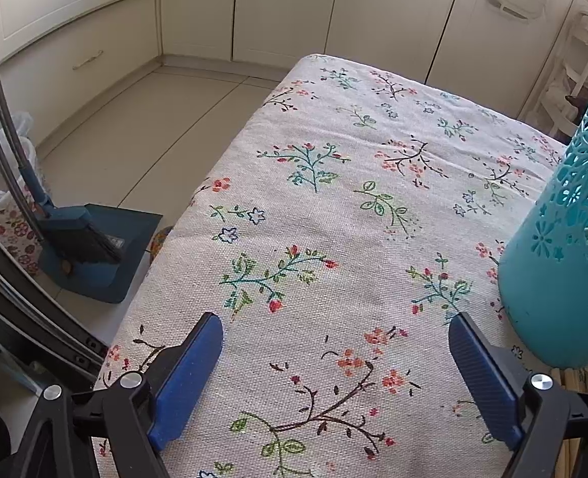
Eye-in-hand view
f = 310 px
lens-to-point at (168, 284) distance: 13.4cm
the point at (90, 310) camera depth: 53.6cm
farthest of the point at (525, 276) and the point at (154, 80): the point at (154, 80)
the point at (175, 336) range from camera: 11.9cm
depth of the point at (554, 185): 11.0cm
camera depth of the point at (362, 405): 11.0cm
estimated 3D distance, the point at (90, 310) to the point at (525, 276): 69.4cm
